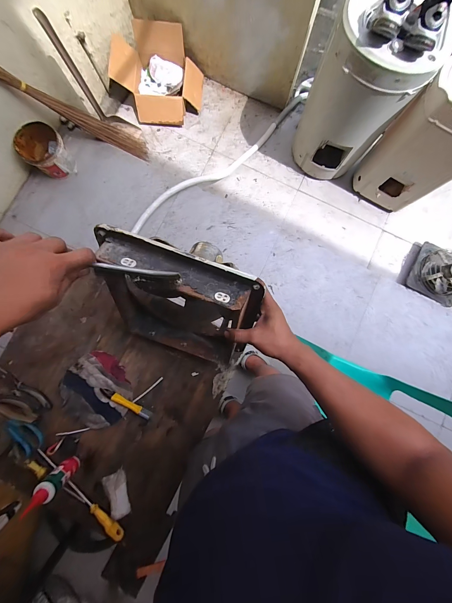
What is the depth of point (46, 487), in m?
0.557
